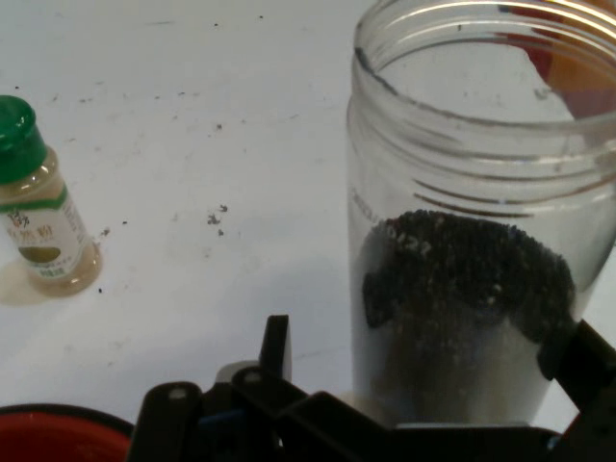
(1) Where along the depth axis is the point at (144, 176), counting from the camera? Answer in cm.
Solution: 37.5
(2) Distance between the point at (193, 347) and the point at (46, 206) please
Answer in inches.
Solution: 3.8
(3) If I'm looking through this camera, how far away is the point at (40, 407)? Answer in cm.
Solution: 19.8
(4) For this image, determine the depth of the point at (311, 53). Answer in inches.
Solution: 18.4
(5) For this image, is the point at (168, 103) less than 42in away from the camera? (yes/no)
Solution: yes
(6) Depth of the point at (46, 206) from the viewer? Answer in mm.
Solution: 272
